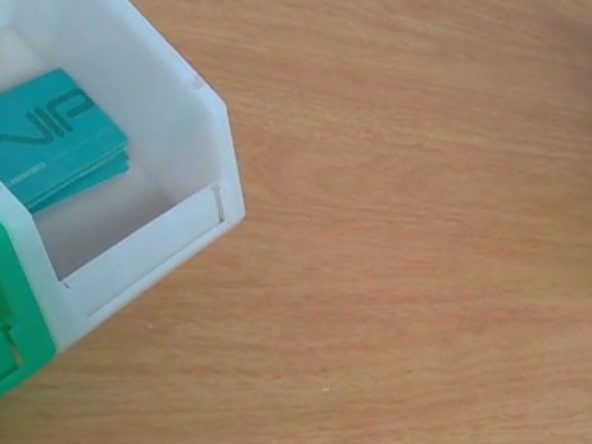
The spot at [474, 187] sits 503 mm from the camera.
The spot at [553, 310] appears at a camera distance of 474 mm.
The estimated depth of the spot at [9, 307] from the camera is 273 mm.
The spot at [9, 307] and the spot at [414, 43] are 389 mm apart.
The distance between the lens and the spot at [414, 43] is 556 mm.
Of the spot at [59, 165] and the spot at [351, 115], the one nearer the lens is the spot at [59, 165].
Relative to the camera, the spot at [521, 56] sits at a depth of 613 mm.
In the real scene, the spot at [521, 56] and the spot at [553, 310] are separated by 249 mm, point to point.
